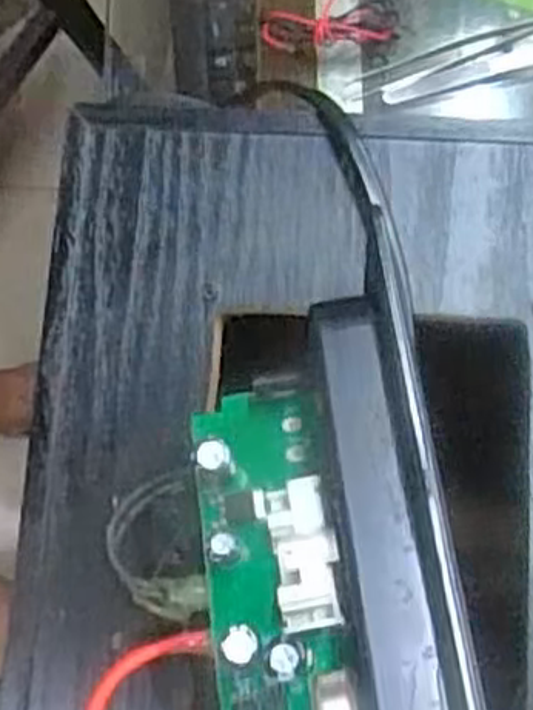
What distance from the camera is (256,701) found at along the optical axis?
196 mm

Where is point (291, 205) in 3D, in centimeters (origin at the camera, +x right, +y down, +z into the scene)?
(0.6, -3.7, 24.1)

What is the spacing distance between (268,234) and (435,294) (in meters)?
0.043

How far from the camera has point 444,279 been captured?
0.235m

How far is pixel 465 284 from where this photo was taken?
0.234m

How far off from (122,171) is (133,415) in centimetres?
5.9

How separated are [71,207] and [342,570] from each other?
0.368 feet

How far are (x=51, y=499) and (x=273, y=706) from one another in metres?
0.073

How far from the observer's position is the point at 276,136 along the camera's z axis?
24.1 centimetres

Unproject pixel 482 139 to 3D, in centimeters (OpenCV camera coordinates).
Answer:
(5.3, -5.3, 23.6)

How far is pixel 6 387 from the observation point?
47.39 inches

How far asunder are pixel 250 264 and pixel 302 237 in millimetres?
14

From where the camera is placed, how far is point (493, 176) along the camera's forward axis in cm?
23.5

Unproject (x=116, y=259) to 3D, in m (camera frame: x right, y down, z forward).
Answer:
(-0.036, -0.024, 0.244)

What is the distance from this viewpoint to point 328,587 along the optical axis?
0.627 ft

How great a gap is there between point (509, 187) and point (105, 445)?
113mm

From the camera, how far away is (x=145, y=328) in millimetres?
240

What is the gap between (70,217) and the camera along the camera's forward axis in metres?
0.246
